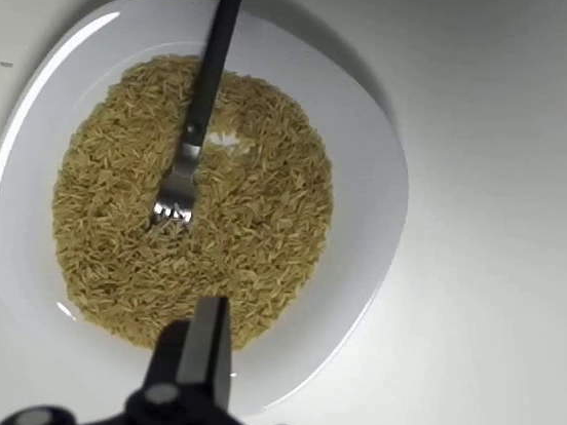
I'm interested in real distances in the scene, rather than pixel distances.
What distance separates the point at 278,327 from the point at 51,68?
0.631 feet

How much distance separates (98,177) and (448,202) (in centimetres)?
19.9

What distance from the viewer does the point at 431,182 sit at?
404 millimetres

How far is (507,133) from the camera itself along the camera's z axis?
39.9 centimetres

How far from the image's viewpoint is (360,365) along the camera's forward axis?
0.42 m

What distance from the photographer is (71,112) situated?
383 millimetres

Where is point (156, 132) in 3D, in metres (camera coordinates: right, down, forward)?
(-0.069, -0.043, 0.385)

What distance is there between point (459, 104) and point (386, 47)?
2.04 inches

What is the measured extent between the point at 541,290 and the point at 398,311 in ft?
0.28

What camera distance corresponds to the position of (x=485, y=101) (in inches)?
15.60

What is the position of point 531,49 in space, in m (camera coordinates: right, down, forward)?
(0.137, -0.090, 0.392)

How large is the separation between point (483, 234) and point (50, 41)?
267mm

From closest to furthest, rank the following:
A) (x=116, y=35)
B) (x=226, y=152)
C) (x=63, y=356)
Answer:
(x=116, y=35) → (x=226, y=152) → (x=63, y=356)

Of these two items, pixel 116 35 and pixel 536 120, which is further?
pixel 536 120

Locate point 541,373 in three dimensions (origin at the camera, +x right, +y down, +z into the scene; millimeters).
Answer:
(157, 98, 423)

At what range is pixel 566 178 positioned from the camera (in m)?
0.40

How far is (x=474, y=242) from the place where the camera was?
410mm

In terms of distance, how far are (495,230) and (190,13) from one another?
0.21m

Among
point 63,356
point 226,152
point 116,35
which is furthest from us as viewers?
point 63,356

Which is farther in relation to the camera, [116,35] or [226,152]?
[226,152]

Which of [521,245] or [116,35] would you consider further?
[521,245]

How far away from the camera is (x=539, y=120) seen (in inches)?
15.68

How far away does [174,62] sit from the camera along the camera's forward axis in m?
0.37
